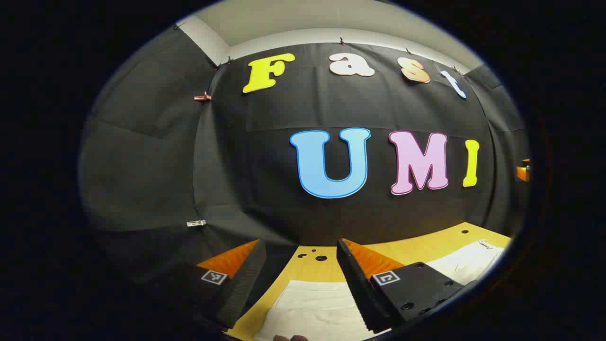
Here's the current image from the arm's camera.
point x=293, y=131 / point x=353, y=129 distance (mm)	280
point x=213, y=114 / point x=248, y=130 distance (mm)	301
point x=299, y=286 / point x=336, y=123 distance (mm)	775
sensor-to-point x=213, y=114 distance (mm)	730
less depth (point x=299, y=286 vs point x=343, y=233)	point x=299, y=286
